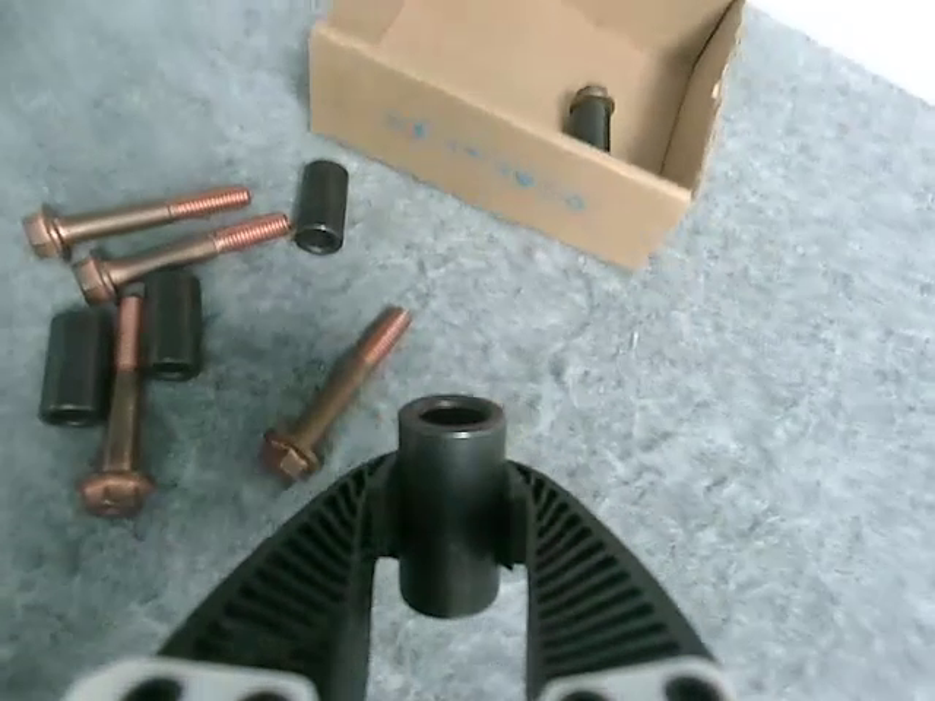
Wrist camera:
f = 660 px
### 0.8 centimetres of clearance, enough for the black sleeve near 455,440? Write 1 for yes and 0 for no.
0

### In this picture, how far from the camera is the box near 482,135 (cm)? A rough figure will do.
24 centimetres

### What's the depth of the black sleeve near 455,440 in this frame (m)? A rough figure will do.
0.11 metres

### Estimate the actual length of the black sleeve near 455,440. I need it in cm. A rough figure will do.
4 centimetres

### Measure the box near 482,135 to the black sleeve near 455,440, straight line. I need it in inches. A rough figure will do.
6 inches

